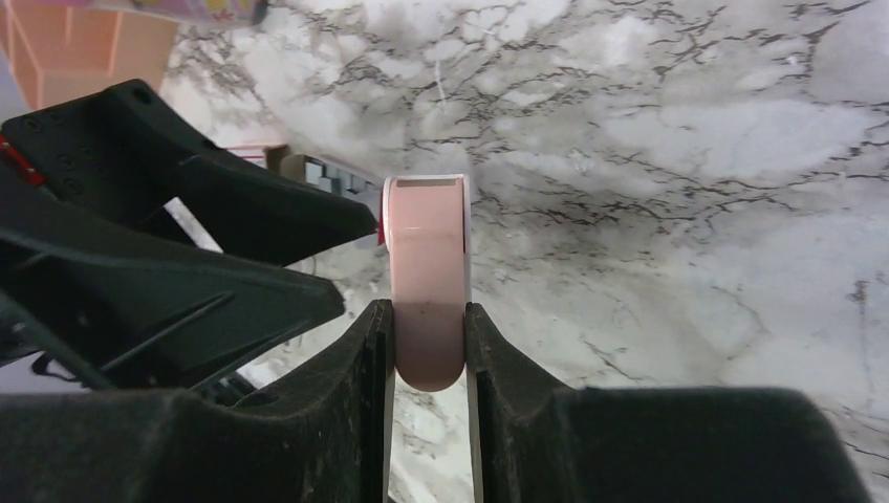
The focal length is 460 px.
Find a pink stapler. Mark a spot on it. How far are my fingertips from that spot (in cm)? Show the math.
Where the fingertips would meet: pixel (431, 312), depth ≈ 14.9 cm
Pink stapler: pixel (425, 263), depth ≈ 13.4 cm
Forward = object depth - fingertip depth = 13.4 - 14.9 = -1.5 cm
Right of the fingertips ≈ -0.1 cm
Down from the fingertips ≈ -1.6 cm
Total distance = √(forward² + right² + down²) = √((-1.5)² + (-0.1)² + (-1.6)²) = 2.2 cm
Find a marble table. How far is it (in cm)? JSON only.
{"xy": [682, 157], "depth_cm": 16.0}
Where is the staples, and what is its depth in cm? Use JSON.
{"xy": [337, 178], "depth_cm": 27.8}
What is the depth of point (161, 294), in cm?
15.0
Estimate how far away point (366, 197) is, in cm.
26.7
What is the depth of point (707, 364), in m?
0.173
